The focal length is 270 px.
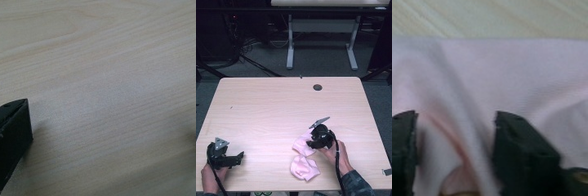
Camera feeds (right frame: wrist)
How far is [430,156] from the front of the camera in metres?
0.09

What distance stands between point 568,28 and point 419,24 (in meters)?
0.07

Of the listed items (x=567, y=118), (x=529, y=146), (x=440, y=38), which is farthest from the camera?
(x=440, y=38)

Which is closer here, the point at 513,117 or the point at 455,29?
the point at 513,117

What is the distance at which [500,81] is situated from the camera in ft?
0.35

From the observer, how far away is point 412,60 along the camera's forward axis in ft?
0.33

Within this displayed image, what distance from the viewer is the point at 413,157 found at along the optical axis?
0.08 meters

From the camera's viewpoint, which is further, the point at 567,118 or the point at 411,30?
the point at 411,30

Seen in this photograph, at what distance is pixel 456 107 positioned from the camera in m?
0.10

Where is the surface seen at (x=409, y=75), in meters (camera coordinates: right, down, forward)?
(-0.030, -0.008, 0.099)

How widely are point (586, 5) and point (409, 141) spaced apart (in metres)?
0.11

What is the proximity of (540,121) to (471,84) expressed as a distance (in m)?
0.03

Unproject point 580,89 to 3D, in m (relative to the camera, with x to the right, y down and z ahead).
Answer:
(0.032, -0.003, 0.107)

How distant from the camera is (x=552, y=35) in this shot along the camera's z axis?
0.14 meters

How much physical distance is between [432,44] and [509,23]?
4.4 cm

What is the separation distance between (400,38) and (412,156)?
0.07 metres

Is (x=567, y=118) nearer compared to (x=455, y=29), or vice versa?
(x=567, y=118)

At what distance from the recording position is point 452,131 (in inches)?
3.74

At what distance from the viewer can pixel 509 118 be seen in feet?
0.30

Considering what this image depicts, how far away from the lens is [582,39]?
13.9 centimetres

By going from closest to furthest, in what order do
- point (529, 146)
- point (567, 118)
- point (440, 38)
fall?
point (529, 146) < point (567, 118) < point (440, 38)

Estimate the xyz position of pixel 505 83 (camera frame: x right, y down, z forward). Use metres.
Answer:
(0.005, -0.005, 0.106)
